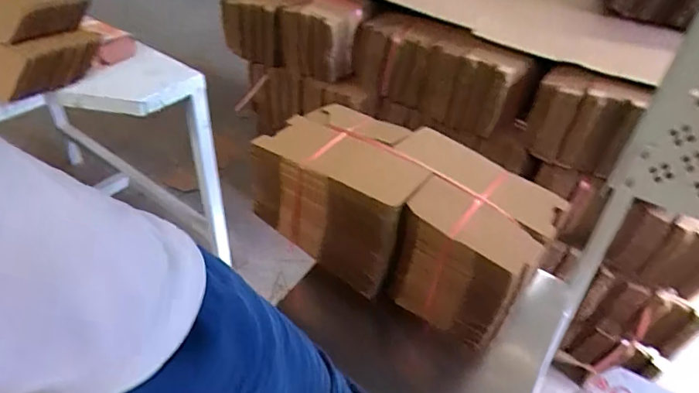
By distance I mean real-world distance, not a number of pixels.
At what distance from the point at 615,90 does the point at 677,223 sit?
1.034 ft

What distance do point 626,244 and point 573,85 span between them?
0.413 metres

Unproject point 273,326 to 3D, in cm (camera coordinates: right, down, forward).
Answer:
(-5.2, 8.8, 32.2)

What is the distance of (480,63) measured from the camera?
1.063 m

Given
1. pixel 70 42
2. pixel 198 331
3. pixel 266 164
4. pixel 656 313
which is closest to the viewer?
pixel 198 331

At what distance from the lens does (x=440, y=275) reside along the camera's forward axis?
0.678 m

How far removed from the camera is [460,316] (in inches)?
26.77

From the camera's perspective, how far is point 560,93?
100.5 cm

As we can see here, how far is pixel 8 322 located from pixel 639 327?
4.442 feet

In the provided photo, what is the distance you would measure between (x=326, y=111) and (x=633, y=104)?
2.078ft

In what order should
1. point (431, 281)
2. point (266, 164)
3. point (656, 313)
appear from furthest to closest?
1. point (656, 313)
2. point (266, 164)
3. point (431, 281)

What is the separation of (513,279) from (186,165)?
3.381ft

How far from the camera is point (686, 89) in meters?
0.770

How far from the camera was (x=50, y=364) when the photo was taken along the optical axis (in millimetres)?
213

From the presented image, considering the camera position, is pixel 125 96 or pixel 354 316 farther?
pixel 125 96

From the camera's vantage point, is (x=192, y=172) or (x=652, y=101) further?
(x=192, y=172)

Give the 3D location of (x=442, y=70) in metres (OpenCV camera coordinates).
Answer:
(0.214, -0.289, 1.093)

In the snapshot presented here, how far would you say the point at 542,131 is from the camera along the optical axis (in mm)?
1106

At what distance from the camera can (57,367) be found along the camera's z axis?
21.6 centimetres

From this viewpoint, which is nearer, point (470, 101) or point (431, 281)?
point (431, 281)

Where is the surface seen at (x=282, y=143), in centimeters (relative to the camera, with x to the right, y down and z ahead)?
(-12.1, -9.6, 86.1)

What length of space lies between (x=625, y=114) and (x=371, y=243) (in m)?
0.656

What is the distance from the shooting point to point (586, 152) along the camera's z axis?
1.077 meters
